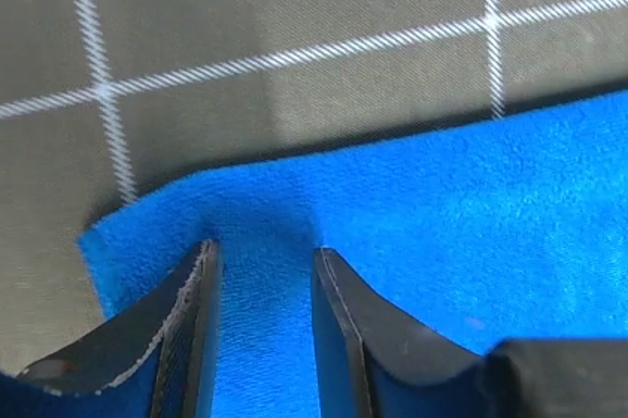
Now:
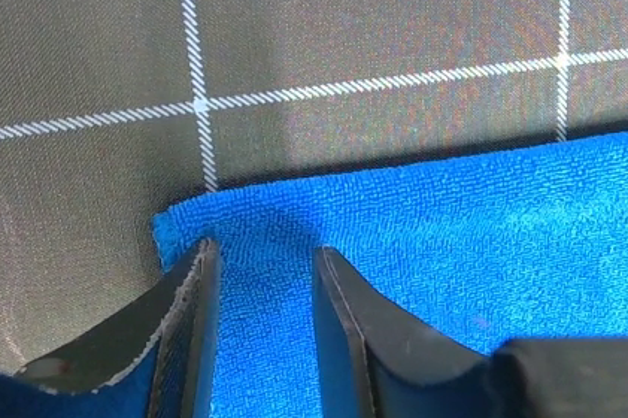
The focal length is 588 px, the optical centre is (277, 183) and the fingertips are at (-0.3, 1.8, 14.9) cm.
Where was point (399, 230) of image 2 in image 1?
[330, 219]
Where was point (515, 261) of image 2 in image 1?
[456, 244]
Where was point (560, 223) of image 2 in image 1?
[504, 206]
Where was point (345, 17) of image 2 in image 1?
out of view
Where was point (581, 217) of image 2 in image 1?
[526, 199]
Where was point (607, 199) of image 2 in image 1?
[552, 178]
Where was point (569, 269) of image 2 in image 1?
[512, 248]
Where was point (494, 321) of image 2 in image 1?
[438, 306]
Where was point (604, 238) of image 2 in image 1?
[550, 216]
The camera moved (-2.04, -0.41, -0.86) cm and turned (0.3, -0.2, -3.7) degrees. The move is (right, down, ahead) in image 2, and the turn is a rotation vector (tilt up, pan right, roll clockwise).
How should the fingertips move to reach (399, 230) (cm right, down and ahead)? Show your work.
In image 1: (330, 219)
Lens distortion: small
With the camera's turn undone = (330, 219) rotated by (-0.3, 0.2, 3.7) degrees = (330, 226)
Disparity in x = 330 - 399 = -69 px
Pixels from centre = 330 - 277 = 53 px
Depth = (focal length * move right - pixels from centre * move ahead) / disparity = (588 * (-2.04) - 53 * (-0.86)) / (-69) = (-1199.52 - (-45.58)) / (-69) = -1153.94 / (-69) = 16.7 cm
Right of the camera = (x - centre x) * depth / focal length = (399 - 277) * 16.7 / 588 = 3.5 cm
Down from the camera = (y - centre y) * depth / focal length = (230 - 183) * 16.7 / 588 = 1.3 cm
From the fingertips = (right, down, depth) - fingertips = (3.5, 1.3, 16.7) - (-0.3, 1.8, 14.9) = (3.8, -0.5, 1.8) cm
Between the fingers? maybe
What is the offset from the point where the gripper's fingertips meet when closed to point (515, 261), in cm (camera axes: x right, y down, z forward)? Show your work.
In image 1: (456, 244)
Lens distortion: small
With the camera's turn undone = (456, 244) rotated by (-0.3, 0.2, 3.7) degrees = (454, 259)
Disparity in x = 454 - 515 = -61 px
Pixels from centre = 454 - 277 = 177 px
Depth = (focal length * move right - pixels from centre * move ahead) / disparity = (588 * (-2.04) - 177 * (-0.86)) / (-61) = (-1199.52 - (-152.22)) / (-61) = -1047.3 / (-61) = 17.2 cm
Right of the camera = (x - centre x) * depth / focal length = (515 - 277) * 17.2 / 588 = 7.0 cm
Down from the camera = (y - centre y) * depth / focal length = (261 - 183) * 17.2 / 588 = 2.3 cm
From the fingertips = (right, down, depth) - fingertips = (7.0, 2.3, 17.2) - (-0.3, 1.8, 14.9) = (7.3, 0.5, 2.3) cm
Between the fingers? no
